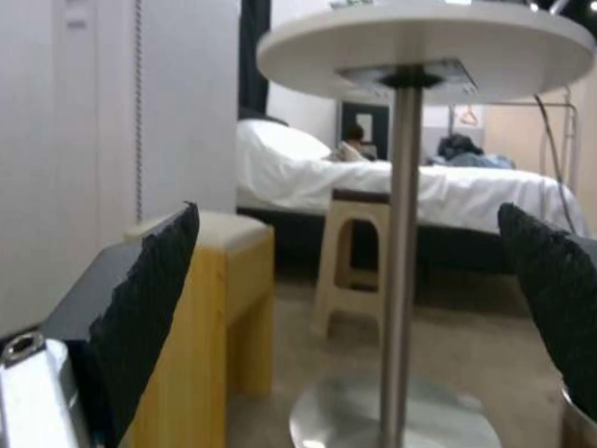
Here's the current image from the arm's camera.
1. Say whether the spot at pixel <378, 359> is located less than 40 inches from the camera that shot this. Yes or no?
No.
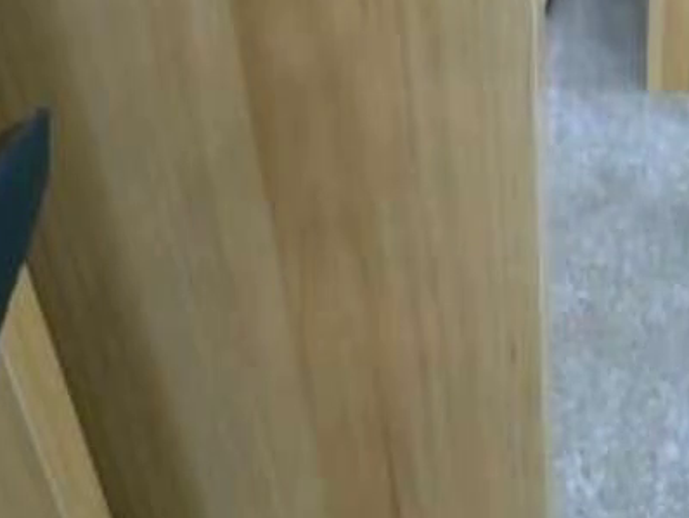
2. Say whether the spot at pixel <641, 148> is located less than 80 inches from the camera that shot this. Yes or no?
Yes.
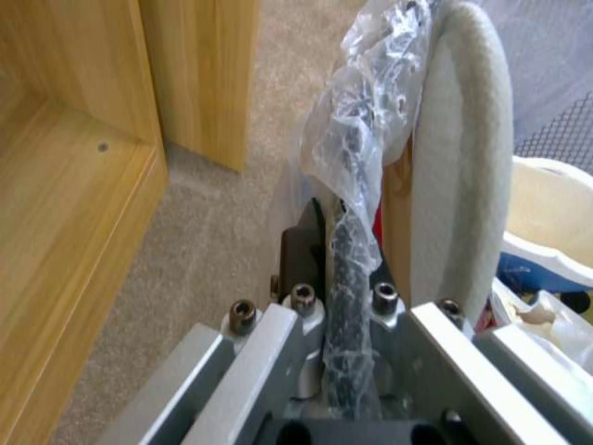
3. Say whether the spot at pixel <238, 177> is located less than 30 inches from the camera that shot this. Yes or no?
Yes.
